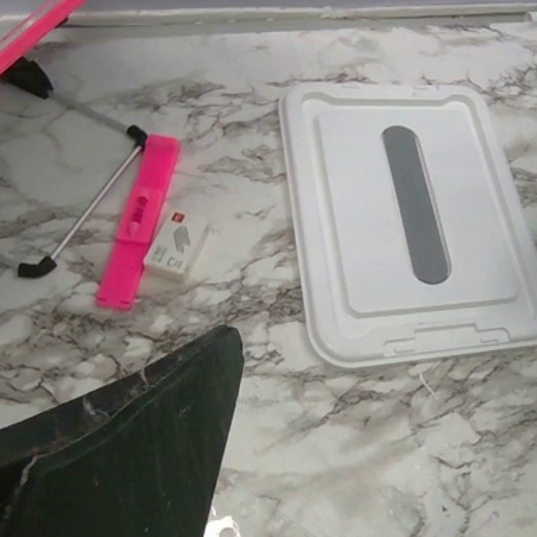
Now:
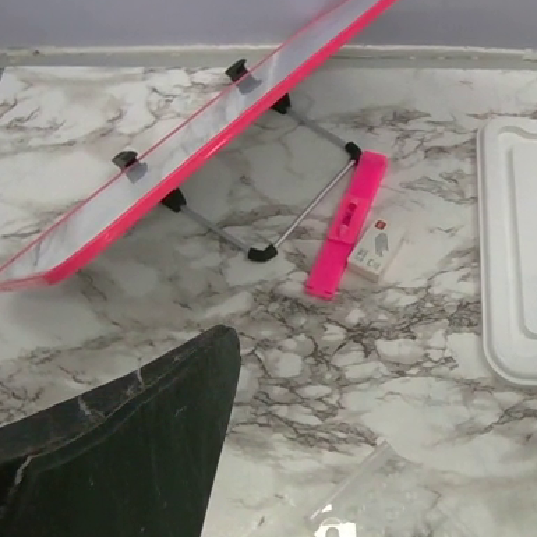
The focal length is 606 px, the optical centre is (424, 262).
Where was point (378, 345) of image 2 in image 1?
hidden
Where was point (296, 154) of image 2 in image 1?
[67, 145]
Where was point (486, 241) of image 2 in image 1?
[299, 220]
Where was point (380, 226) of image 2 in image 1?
[177, 219]
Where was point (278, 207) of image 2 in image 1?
[51, 210]
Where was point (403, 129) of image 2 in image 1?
[195, 105]
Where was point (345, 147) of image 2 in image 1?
[127, 131]
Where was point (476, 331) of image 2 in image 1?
[299, 318]
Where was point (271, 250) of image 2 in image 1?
[47, 262]
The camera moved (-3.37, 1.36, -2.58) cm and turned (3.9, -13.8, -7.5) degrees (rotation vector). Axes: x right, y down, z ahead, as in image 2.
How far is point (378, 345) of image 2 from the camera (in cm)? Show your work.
In image 1: hidden, so can't triangulate
Estimated depth ≈ 49.8 cm
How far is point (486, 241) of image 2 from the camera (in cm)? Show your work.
In image 1: (299, 220)
Lens distortion: small
Corrected for the turn = (299, 220) rotated by (-3.9, 13.8, 7.5) degrees = (450, 256)
Parallax in x = 450 - 486 = -36 px
Pixels from centre = 450 - 424 = 26 px
Depth = (focal length · move right - pixels from centre · move ahead) / parallax = (606 · (-3.37) - 26 · (-2.58)) / (-36) = (-2042.22 - (-67.08)) / (-36) = -1975.14 / (-36) = 54.9 cm
